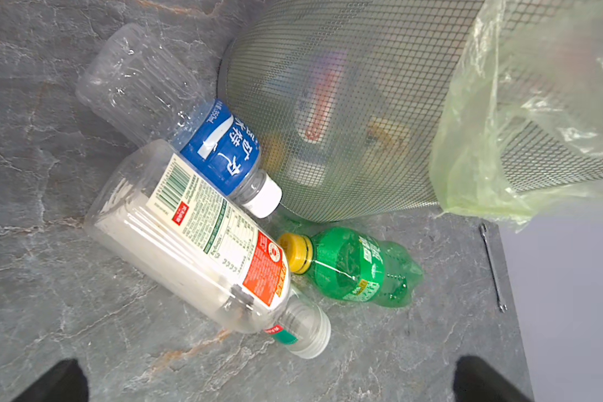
**Question:** Counting the blue-labelled bottle at (x=139, y=88) and the green bottle at (x=360, y=268), how many lie further right in the image than the green bottle at (x=360, y=268): one or none?
A: one
B: none
**Answer:** B

**Question:** When the blue-labelled bottle at (x=139, y=88) is pulled away from the green bottle at (x=360, y=268), which side of the blue-labelled bottle at (x=139, y=88) goes last, left or right?
A: left
B: right
**Answer:** B

**Question:** If this photo were cropped to just its right half, would most of the white-labelled bottle at (x=161, y=217) survive the crop?
A: yes
B: no
**Answer:** B

**Question:** In top-left-origin pixel coordinates, is the y of the blue-labelled bottle at (x=139, y=88) minus the y of the green bottle at (x=360, y=268) positive or negative?
A: negative
B: positive
**Answer:** A

